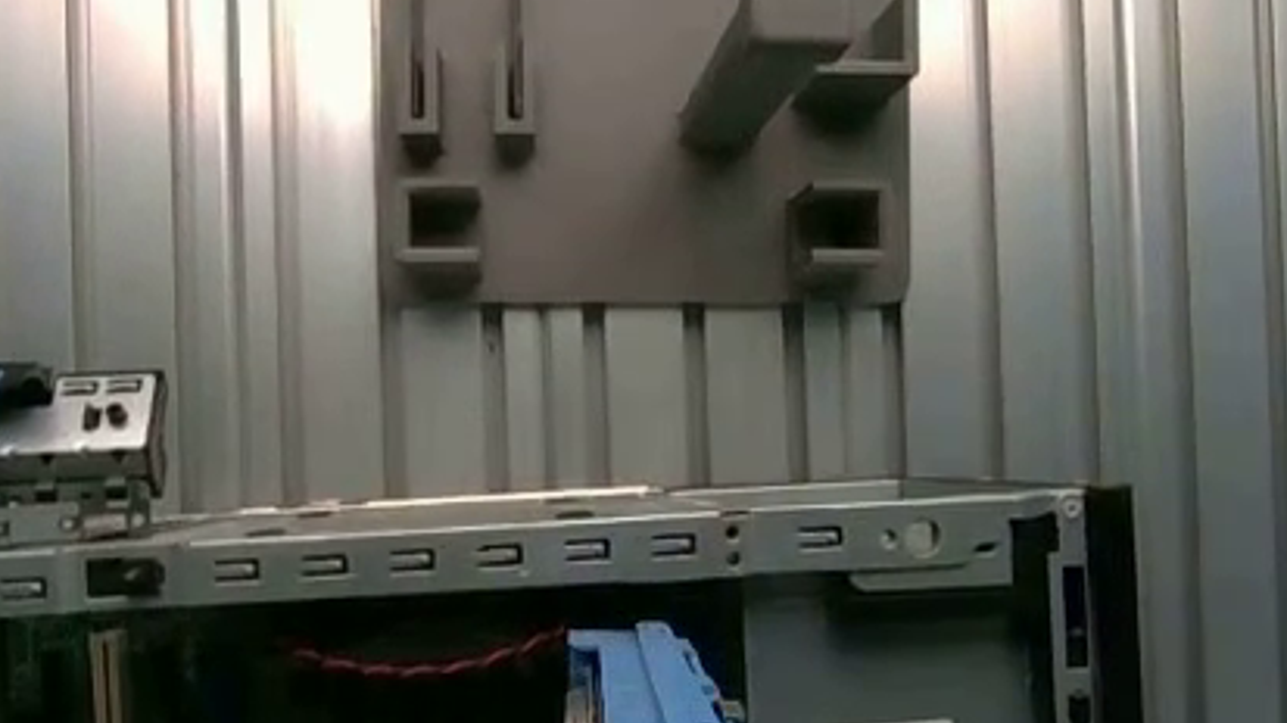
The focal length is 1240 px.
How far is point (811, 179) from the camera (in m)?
0.485
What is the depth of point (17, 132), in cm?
48.1
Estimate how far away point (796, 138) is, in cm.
48.5
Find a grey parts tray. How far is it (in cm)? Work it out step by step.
Position in the image: (649, 4)
Endpoints: (381, 23), (914, 23)
Span in the image = 914 − 381 = 533 px
Actual span ≈ 20.2 cm
Distance from the camera = focal length × actual span / span in the image = 1240 × 20.2 / 533 = 47.0 cm
